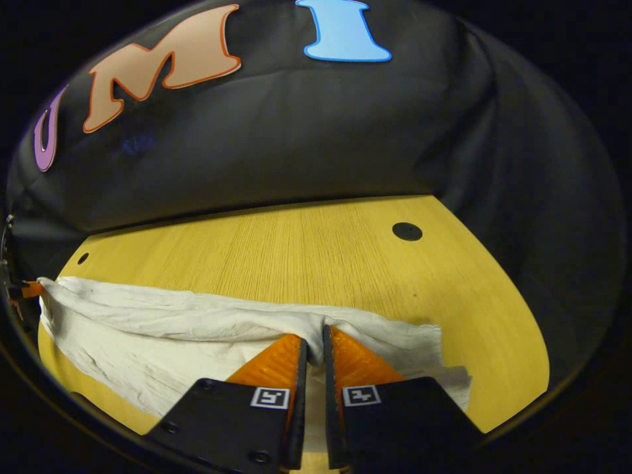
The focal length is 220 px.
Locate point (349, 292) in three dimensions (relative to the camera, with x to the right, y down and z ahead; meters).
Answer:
(0.043, 0.080, 0.258)

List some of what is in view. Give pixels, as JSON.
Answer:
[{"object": "trousers", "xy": [154, 335]}]

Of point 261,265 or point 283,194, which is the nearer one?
point 261,265

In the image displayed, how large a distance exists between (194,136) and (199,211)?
19.0cm

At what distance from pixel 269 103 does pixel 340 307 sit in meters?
0.362

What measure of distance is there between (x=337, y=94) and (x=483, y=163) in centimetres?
44.6

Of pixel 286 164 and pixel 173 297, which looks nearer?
pixel 173 297

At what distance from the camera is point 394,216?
0.412 m

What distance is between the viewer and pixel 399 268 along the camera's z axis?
0.289 meters

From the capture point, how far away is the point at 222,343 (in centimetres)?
16.5

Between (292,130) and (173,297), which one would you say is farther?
(292,130)

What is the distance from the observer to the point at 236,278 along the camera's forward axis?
11.21 inches

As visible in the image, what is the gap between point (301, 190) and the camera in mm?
405

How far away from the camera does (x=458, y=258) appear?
0.970 ft

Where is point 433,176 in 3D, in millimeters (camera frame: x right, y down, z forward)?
(278, -163, 426)

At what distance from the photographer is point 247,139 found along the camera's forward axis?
31.6 cm

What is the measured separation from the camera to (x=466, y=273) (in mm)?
265

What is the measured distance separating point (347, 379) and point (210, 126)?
41.0cm
